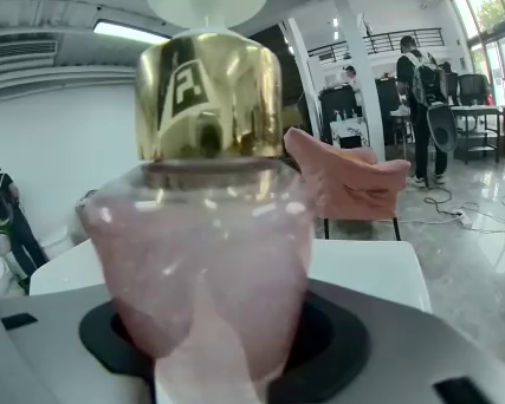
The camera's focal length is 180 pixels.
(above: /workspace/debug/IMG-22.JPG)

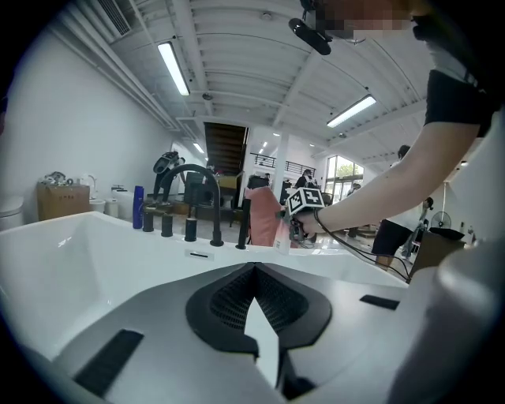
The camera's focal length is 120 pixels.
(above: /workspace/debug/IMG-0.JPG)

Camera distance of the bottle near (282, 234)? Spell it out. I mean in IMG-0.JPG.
Forty-four centimetres.
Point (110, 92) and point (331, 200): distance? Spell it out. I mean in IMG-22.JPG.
Three hundred seventy-four centimetres.
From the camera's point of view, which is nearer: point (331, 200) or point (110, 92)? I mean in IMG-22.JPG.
Point (331, 200).
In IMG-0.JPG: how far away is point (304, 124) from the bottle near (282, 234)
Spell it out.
Three hundred forty-six centimetres.
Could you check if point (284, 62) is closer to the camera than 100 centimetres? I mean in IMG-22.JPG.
No.
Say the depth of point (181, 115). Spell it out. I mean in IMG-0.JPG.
Two hundred sixty-six centimetres.
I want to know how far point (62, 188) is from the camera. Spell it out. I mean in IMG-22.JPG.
One hundred seventy-four centimetres.
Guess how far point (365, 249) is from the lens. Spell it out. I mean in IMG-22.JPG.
Forty-five centimetres.
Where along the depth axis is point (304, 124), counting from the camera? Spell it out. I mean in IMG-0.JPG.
Two hundred seventy-four centimetres.
